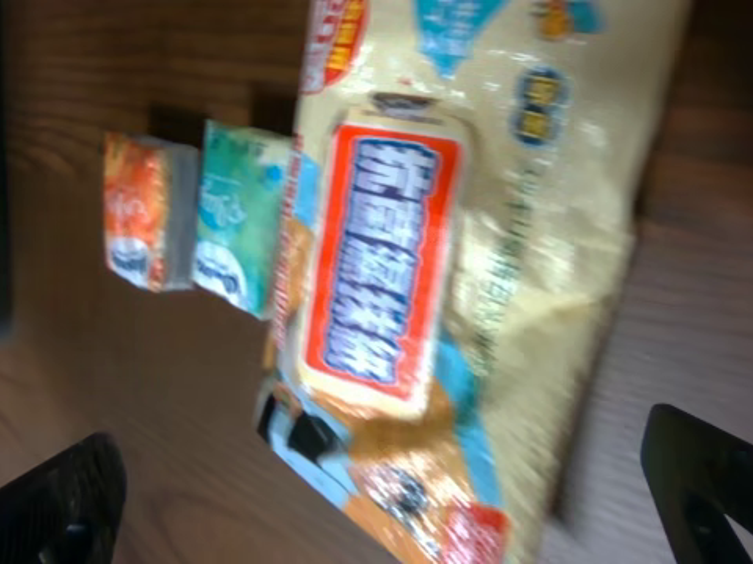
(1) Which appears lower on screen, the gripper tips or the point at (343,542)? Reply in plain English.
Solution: The point at (343,542) is lower in the image.
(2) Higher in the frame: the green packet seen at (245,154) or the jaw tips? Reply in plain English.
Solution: The green packet seen at (245,154) is higher in the frame.
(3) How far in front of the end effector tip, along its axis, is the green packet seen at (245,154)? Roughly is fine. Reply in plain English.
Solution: Ignoring sideways offset, the green packet is ahead of the fingertips along the gripper's pointing direction by 13 centimeters.
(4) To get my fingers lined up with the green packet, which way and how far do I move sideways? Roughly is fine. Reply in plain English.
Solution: Relative to the jaws, the side-to-side position of the green packet is 5 centimeters left.
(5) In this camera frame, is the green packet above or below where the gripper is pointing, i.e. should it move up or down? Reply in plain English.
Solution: In the camera picture, the vertical way to aim at the green packet is up.
